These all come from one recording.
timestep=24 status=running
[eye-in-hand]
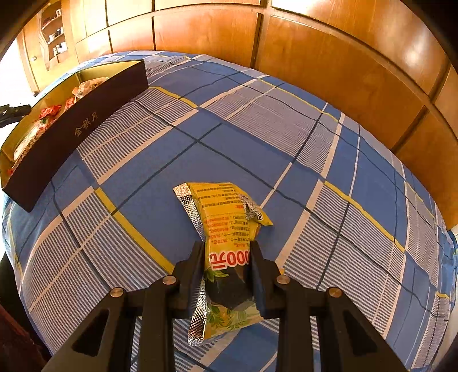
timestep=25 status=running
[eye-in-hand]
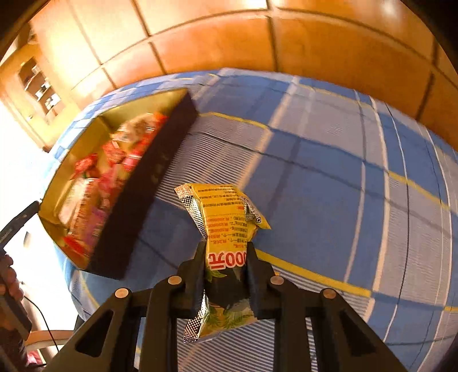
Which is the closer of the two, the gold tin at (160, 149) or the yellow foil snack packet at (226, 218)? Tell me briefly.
I'd say the yellow foil snack packet.
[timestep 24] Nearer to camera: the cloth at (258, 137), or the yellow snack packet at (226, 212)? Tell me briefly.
The yellow snack packet is closest.
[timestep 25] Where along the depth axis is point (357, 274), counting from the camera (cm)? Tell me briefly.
Its depth is about 11.5 cm.
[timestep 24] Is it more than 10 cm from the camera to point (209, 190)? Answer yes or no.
Yes
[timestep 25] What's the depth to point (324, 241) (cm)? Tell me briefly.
It's 13.9 cm away.
